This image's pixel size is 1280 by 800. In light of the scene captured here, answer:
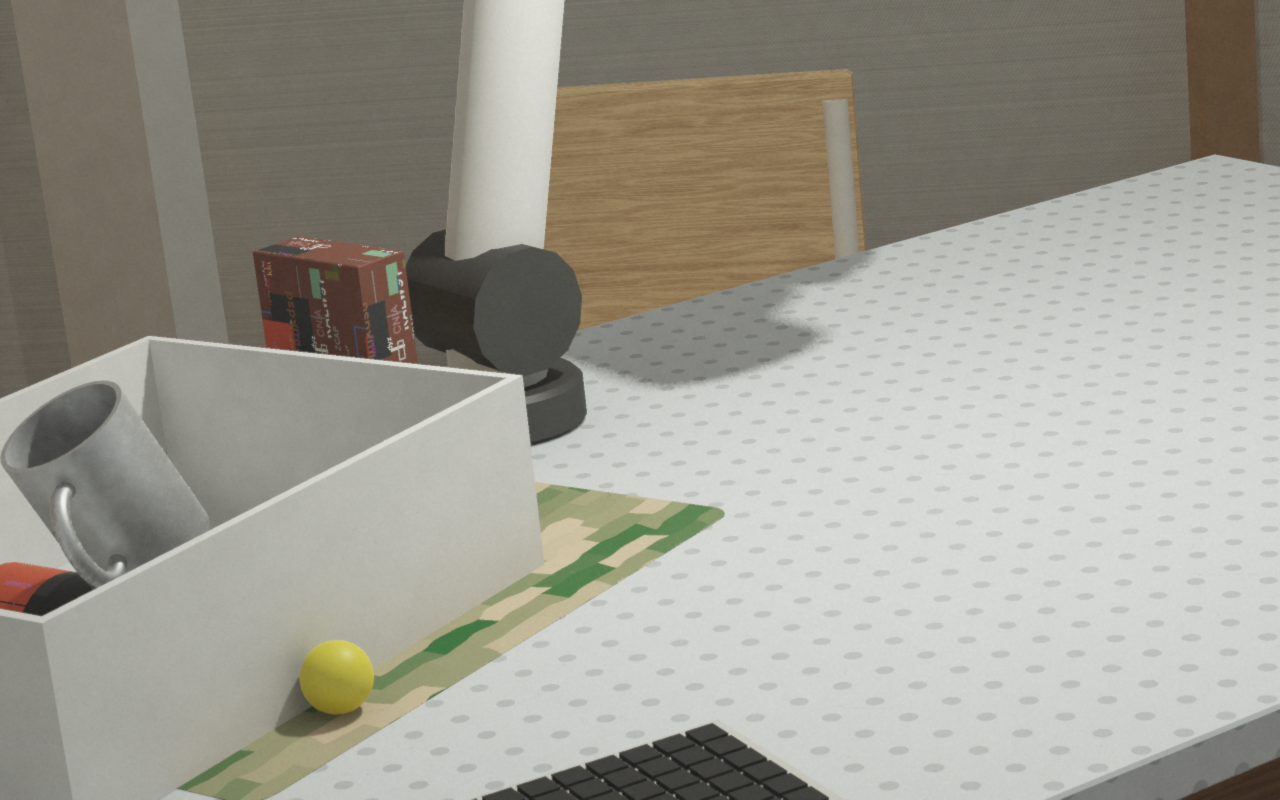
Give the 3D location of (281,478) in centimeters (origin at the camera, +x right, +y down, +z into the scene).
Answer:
(-22.8, 5.0, 184.6)

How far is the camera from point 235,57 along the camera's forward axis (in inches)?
193.11

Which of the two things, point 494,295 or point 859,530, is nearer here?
point 859,530

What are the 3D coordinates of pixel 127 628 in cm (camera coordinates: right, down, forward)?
(-25.7, 11.5, 145.6)

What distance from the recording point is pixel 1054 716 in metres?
1.48

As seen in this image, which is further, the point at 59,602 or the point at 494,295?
the point at 494,295

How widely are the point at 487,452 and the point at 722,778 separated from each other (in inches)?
13.84

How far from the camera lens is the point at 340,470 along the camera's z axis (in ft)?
5.20

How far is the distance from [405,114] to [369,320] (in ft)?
10.23

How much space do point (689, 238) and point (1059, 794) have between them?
6.359 ft

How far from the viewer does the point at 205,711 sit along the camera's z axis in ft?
4.96

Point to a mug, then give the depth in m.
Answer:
[101,482], 1.509 m

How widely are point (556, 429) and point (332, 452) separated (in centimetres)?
21.2

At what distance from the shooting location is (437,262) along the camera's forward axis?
77.89 inches

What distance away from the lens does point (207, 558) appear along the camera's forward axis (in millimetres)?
1501

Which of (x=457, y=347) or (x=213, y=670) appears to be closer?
(x=213, y=670)

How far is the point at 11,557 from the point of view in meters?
1.79

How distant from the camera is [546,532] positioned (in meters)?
1.81
